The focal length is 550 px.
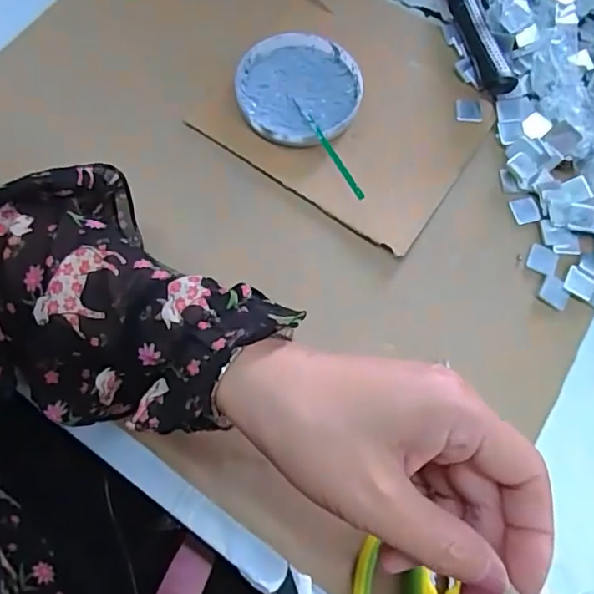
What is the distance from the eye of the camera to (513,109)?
43.6cm

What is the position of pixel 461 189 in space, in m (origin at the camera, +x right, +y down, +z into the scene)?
(0.127, -0.085, 0.417)

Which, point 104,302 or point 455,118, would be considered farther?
point 455,118

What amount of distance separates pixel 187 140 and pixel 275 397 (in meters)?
0.275

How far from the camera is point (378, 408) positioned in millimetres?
226

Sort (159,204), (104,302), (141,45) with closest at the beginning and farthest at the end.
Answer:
(104,302)
(159,204)
(141,45)

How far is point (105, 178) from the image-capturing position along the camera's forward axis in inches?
13.58

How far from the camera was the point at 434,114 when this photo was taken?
43.1 cm

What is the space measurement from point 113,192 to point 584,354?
0.339 m

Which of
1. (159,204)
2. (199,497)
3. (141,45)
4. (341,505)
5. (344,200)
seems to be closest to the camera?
(341,505)

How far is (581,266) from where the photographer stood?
402 millimetres

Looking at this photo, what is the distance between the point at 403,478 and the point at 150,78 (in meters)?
0.606

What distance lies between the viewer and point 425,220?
0.405m

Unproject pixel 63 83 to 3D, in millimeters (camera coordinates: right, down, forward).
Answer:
(-298, -274, 666)

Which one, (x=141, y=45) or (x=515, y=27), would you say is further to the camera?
(x=141, y=45)

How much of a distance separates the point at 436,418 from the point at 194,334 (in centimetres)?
10.6

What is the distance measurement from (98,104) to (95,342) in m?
0.539

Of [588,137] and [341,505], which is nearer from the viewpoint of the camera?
[341,505]

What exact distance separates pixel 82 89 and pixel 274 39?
0.358 metres

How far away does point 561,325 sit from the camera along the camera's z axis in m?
0.395

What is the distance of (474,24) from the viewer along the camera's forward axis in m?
0.434

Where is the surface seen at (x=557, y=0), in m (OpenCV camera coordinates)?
(0.225, -0.256, 0.441)

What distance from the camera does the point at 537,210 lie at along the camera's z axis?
414 mm
